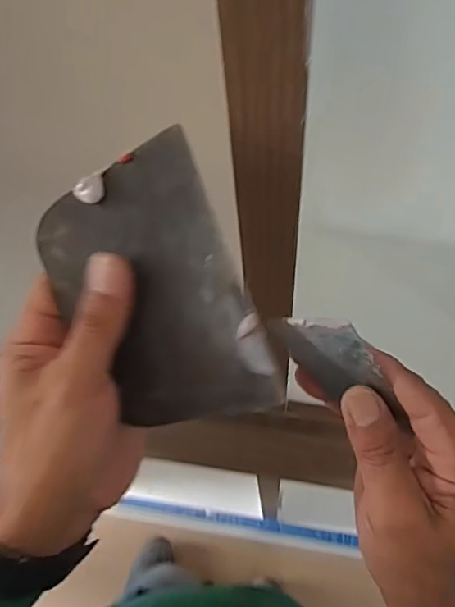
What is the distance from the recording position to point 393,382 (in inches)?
9.24

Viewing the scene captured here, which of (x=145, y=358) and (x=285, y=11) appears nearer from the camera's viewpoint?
(x=285, y=11)

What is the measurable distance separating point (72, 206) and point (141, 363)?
0.091 meters

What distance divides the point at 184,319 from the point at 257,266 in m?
0.113

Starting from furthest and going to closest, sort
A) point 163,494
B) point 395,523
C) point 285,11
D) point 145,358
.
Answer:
point 163,494
point 145,358
point 395,523
point 285,11

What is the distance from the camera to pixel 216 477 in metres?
1.490

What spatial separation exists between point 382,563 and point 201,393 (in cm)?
12.3

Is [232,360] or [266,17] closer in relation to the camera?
[266,17]

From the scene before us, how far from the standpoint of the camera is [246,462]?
1468mm

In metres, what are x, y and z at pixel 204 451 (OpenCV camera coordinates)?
(-0.057, 0.432, 1.501)

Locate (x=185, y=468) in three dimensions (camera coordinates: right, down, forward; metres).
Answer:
(-0.112, 0.484, 1.514)

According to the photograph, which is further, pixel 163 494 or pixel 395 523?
pixel 163 494

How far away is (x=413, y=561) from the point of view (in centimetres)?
23.9

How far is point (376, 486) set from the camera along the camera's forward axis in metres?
0.244

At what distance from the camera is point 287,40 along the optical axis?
206 mm

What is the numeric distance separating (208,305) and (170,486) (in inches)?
53.01

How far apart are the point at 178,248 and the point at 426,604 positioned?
0.721 feet

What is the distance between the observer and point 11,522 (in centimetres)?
25.1

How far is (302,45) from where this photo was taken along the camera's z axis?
0.206m

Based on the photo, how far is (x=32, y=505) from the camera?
251 millimetres

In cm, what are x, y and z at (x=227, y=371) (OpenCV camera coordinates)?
(0.2, 3.5, 25.7)

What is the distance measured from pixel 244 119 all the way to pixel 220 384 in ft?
0.433

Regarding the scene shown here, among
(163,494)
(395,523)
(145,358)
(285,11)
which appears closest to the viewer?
(285,11)
